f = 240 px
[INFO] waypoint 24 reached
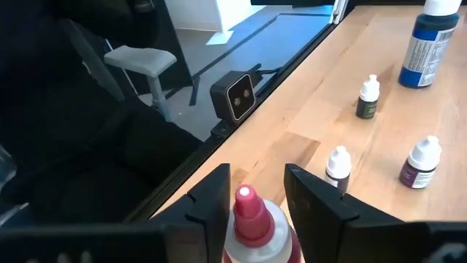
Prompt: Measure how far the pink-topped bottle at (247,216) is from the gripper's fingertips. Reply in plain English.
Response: My estimate: 29 millimetres.

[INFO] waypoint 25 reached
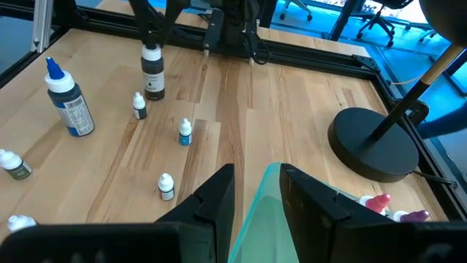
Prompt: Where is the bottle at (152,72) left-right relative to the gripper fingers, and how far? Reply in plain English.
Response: 149 millimetres to the left, roughly.

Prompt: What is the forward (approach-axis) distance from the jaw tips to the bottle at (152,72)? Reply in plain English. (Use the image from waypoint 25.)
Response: Approx. 297 millimetres.

